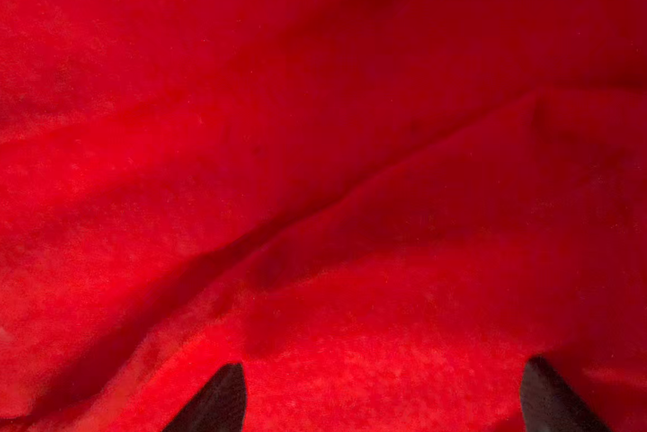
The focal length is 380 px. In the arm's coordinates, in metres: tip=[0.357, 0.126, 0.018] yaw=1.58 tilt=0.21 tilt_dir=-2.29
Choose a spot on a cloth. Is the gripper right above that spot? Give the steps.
Cloth: pixel (354, 126)
Where the gripper would land: (373, 376)
Gap right in the image ≈ -0.004 m
Gap up in the image ≈ 0.062 m
Image right, in the arm's axes = (cos(yaw), sin(yaw)) = (cos(1.58), sin(1.58)) = (-0.009, 1.000)
Image up, in the arm's axes = (-sin(yaw), cos(yaw)) = (-1.000, -0.009)
Move = gap right · image right + gap up · image up = -0.004 · (-0.009, 1.000) + 0.062 · (-1.000, -0.009) = (-0.062, -0.005) m
New position = tip + move = (0.357, 0.126) + (-0.062, -0.005) = (0.295, 0.121) m
Distance to move = √((-0.062)² + (-0.005)²) = 0.062 m
Lined up (within 0.02 m)? 0.062 ≥ 0.02, so no
